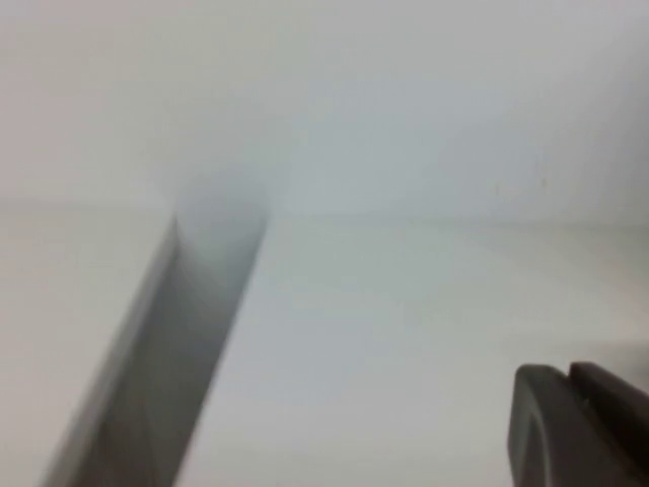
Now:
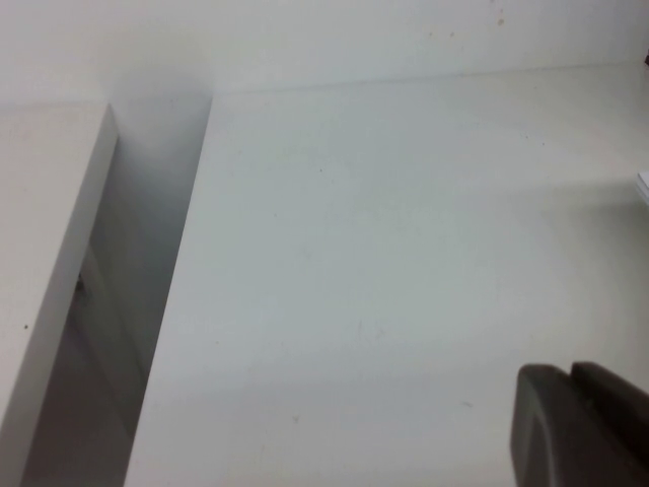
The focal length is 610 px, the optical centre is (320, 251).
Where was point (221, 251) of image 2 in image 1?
[264, 370]
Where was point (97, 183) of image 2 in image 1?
[154, 287]
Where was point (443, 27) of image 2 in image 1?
[490, 181]
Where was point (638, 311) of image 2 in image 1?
out of view
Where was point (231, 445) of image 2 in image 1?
out of view
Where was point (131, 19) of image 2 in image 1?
[208, 145]
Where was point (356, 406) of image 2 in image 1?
out of view
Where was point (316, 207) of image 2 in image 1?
[358, 337]
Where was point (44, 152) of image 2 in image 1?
[111, 254]
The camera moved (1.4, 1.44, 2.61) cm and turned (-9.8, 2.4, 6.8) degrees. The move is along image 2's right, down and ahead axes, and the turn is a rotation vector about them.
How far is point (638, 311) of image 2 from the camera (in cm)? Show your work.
In image 1: out of view, so can't triangulate
Depth ~ 33.6 cm
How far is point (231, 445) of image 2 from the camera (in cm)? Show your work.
In image 1: out of view, so can't triangulate
Depth ~ 28.5 cm
